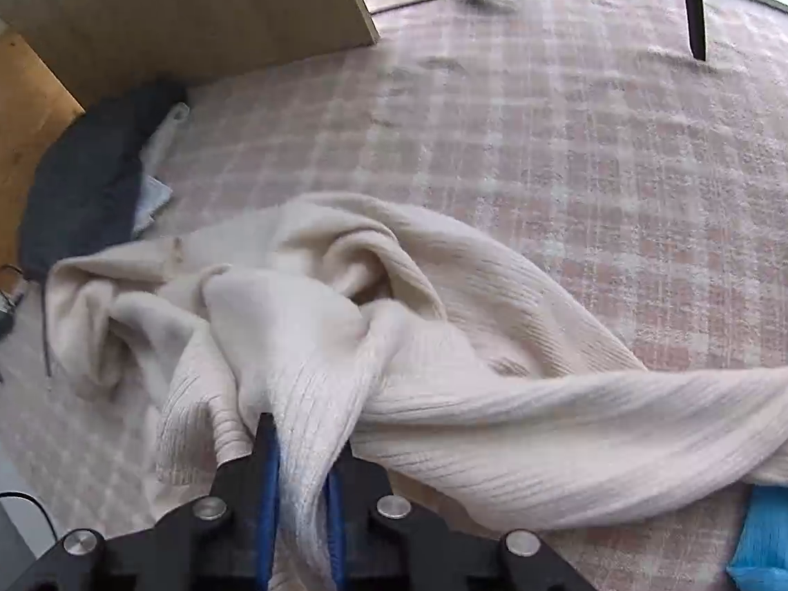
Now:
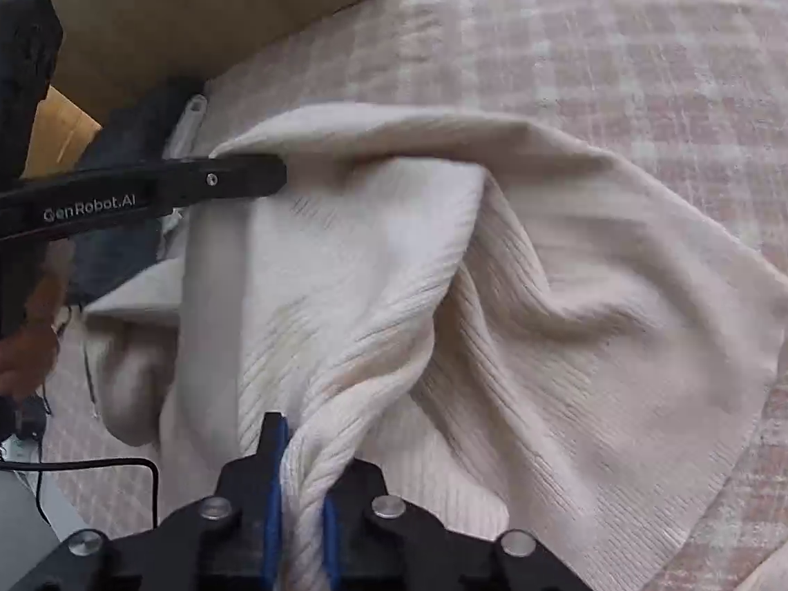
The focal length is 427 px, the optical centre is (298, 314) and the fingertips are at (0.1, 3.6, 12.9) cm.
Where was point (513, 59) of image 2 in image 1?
[467, 145]
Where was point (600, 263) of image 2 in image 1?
[496, 335]
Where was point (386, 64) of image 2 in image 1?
[357, 121]
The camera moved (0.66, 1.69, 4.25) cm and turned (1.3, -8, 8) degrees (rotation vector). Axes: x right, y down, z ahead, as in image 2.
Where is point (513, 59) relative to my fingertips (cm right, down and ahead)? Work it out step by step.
Match in image 1: (467, 145)
Lens distortion: too large to triangulate
Depth ≈ 15.6 cm
Right of the camera ≈ 10.1 cm
Down from the camera ≈ -12.0 cm
From the fingertips = (right, down, depth) - fingertips = (10.1, -12.0, 15.6) - (0.1, 3.6, 12.9) = (10.0, -15.6, 2.7) cm
If I closed now, would that point be between the fingertips? no
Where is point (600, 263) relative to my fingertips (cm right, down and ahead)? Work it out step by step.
Match in image 1: (496, 335)
Lens distortion: too large to triangulate
Depth ≈ 11.7 cm
Right of the camera ≈ 10.2 cm
Down from the camera ≈ -1.7 cm
From the fingertips = (right, down, depth) - fingertips = (10.2, -1.7, 11.7) - (0.1, 3.6, 12.9) = (10.1, -5.3, -1.2) cm
If I closed now, would that point be between the fingertips? no
